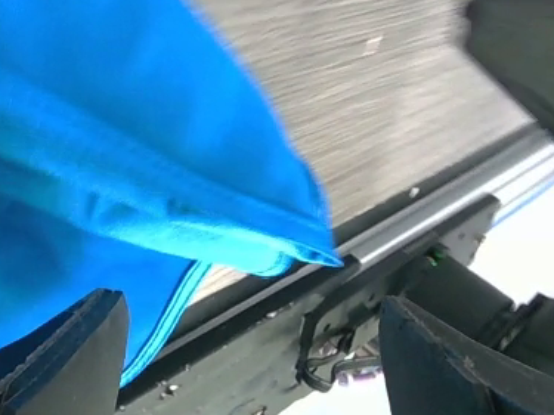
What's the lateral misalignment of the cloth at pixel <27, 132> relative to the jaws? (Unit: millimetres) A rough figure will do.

Left by 42 mm

